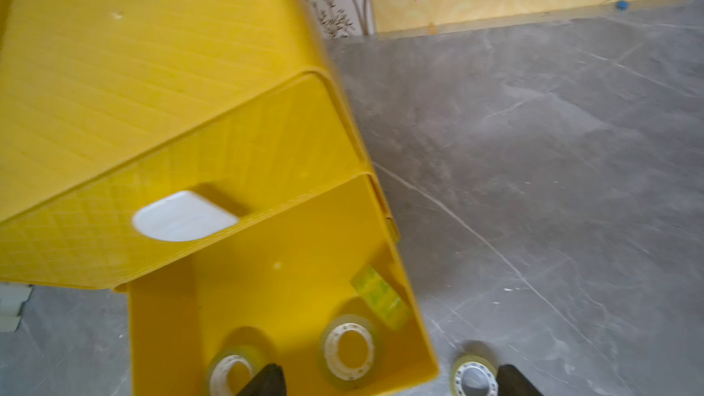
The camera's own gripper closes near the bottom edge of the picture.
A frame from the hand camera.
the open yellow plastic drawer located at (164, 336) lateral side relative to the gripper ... left
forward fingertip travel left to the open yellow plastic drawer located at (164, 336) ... 0.080 metres
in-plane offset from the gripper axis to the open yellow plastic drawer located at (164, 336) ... 0.162 metres left / 0.070 metres down
